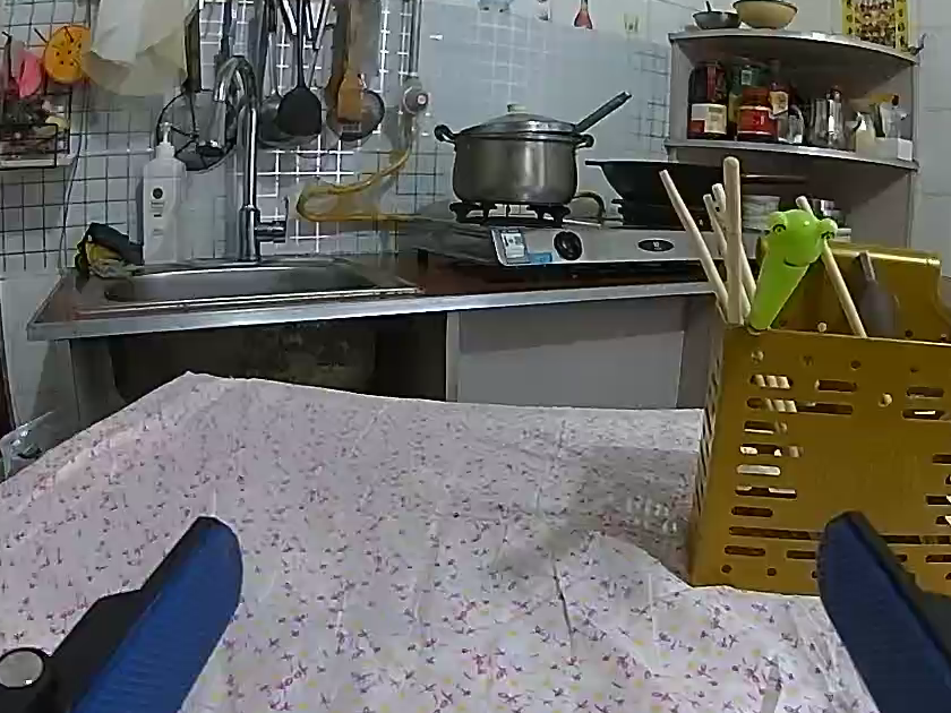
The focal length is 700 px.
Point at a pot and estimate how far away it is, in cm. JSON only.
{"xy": [522, 155], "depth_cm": 129.2}
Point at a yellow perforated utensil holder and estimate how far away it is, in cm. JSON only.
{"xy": [899, 430], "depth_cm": 28.7}
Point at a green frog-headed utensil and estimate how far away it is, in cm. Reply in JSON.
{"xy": [798, 237], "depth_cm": 21.4}
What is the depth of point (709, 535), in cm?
31.5
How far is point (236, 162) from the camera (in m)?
1.328
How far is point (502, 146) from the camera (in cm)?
128.7
